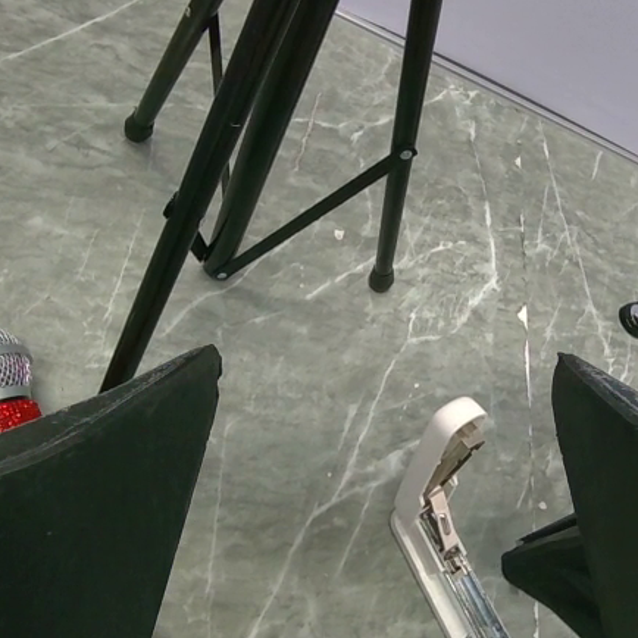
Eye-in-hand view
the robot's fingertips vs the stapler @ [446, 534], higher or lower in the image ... higher
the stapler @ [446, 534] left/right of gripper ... right
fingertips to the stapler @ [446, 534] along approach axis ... 0.027m
